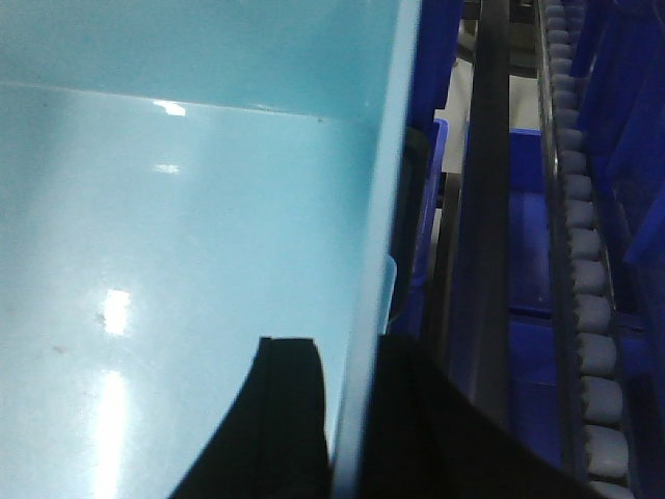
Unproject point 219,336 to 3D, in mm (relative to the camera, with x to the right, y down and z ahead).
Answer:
(-44, 40, 201)

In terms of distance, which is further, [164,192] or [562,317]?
[562,317]

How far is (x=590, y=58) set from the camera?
534 millimetres

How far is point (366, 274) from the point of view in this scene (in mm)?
105

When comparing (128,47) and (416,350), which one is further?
(128,47)

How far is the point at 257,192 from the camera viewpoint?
0.688 feet

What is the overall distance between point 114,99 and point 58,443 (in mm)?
140

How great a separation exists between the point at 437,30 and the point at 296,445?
0.343m

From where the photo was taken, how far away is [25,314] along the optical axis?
0.201 metres

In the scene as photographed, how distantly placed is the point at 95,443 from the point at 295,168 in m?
0.130

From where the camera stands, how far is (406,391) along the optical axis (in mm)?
87

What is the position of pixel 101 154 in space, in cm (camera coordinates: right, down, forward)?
(-9.6, -3.3, 21.3)

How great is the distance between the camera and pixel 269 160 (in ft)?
0.706

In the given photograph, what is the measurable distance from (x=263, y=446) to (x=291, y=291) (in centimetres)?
13.1

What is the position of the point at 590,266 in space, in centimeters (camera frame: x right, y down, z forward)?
(20.9, 2.7, 42.0)

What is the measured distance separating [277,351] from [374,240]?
30mm

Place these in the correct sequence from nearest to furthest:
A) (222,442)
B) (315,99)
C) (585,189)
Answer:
(222,442) < (315,99) < (585,189)

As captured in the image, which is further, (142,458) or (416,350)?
(142,458)

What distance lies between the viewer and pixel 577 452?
32.8cm

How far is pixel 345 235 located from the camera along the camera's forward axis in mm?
213

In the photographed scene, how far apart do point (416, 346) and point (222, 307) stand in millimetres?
119

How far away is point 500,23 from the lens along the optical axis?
54.0 centimetres

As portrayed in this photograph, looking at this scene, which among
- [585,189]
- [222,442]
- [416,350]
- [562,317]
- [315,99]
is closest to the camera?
[222,442]
